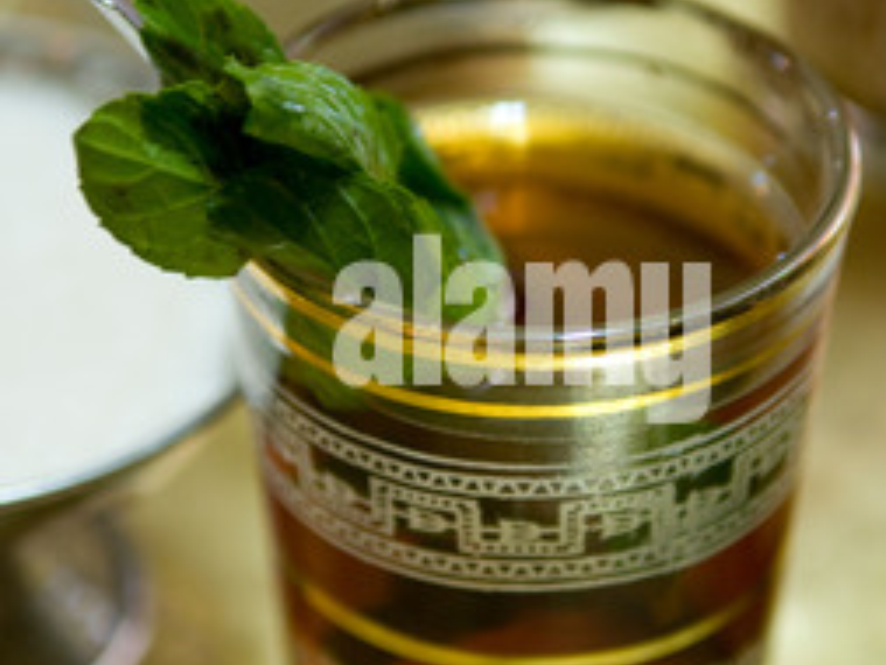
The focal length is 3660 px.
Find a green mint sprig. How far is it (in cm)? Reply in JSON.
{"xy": [264, 155], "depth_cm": 38.0}
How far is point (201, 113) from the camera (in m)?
0.377
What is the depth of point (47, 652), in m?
0.469
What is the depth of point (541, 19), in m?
0.444
